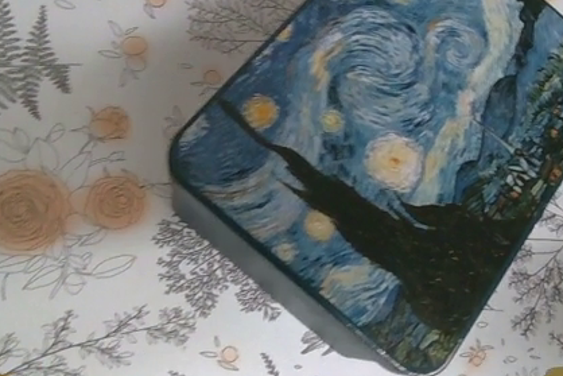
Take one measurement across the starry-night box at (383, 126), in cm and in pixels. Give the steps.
Physical size ≈ 12.6 cm
Edge pixels: (276, 34), (521, 245)
Apparent size = √((521 - 276)² + (245 - 34)²) = 323 px
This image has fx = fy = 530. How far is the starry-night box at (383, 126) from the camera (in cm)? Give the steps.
Distance = focal length × physical size / apparent size = 530 × 12.6 / 323 = 20.7 cm
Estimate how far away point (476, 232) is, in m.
0.202
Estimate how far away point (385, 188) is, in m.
0.198
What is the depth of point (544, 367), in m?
0.276
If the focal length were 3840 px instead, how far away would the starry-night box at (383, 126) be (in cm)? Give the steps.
Distance = focal length × physical size / apparent size = 3840 × 12.6 / 323 = 149.8 cm
